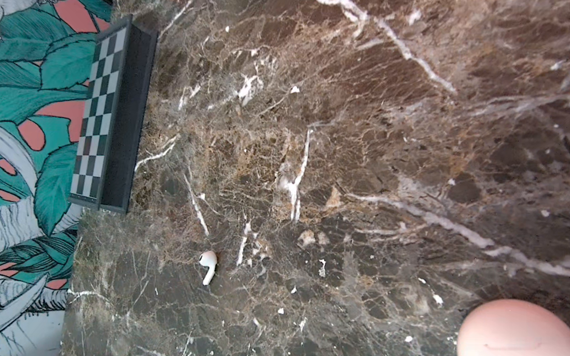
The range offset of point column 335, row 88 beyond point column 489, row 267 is 3.7 in.
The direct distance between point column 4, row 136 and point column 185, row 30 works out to 14.2 in.
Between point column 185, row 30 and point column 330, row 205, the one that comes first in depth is point column 330, row 205.
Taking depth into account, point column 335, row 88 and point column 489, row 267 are 6.3 in apart.
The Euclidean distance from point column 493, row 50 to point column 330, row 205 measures 5.1 in.
